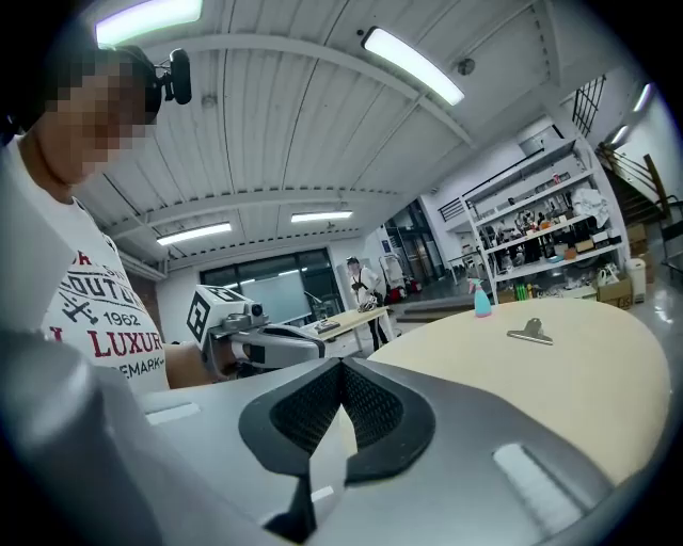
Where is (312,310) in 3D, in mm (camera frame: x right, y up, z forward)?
(-819, -1023, 4223)

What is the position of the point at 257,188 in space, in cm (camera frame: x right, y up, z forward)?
(-125.4, 125.3, 206.2)

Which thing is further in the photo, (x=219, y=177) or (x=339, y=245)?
(x=339, y=245)

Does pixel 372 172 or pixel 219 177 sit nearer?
pixel 219 177

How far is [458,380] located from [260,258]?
441.1cm

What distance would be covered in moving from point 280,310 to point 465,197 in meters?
4.465

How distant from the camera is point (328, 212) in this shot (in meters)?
2.705

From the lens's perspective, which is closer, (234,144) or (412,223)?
(234,144)

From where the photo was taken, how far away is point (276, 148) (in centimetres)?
154.7

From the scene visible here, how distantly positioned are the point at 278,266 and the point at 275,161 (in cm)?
285.8

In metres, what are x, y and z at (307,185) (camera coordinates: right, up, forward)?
(-0.558, 1.415, 2.374)

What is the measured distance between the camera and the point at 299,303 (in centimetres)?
415.6

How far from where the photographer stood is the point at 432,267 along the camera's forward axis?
5.828 meters

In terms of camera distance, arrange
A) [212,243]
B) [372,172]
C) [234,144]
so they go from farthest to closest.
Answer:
[212,243], [372,172], [234,144]

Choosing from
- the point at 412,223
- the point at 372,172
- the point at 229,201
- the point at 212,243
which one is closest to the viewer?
the point at 229,201

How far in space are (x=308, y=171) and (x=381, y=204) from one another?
2174mm

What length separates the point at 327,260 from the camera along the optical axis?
4.668 metres

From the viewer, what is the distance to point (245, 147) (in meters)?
1.363

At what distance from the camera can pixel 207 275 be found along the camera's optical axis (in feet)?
11.125

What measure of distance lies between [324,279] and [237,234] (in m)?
2.518

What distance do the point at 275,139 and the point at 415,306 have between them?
4163 millimetres

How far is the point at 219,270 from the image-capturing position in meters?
3.530

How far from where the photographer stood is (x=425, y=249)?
5.852 m
